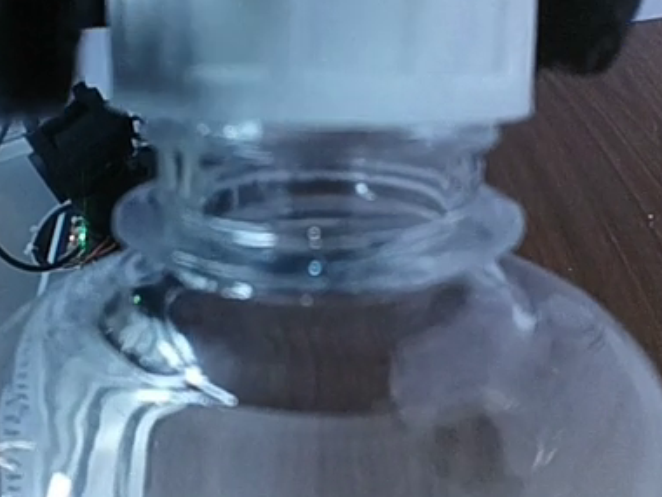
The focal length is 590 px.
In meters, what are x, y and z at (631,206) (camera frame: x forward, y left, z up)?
(0.444, -0.247, 0.031)

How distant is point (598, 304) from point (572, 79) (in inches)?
10.52

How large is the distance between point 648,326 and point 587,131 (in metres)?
0.21

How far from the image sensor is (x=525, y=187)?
47.8 cm

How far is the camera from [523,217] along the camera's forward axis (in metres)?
0.46

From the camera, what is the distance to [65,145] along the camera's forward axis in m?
0.43

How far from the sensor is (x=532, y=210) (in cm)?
46.2

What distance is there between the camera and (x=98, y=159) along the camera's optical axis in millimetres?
457

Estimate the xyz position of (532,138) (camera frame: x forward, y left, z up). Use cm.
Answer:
(51.2, -18.4, 9.8)

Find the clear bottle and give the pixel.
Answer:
(305, 407)

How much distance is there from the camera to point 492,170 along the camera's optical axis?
50.0 centimetres

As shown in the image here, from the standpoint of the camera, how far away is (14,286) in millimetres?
513

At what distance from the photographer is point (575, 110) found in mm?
524
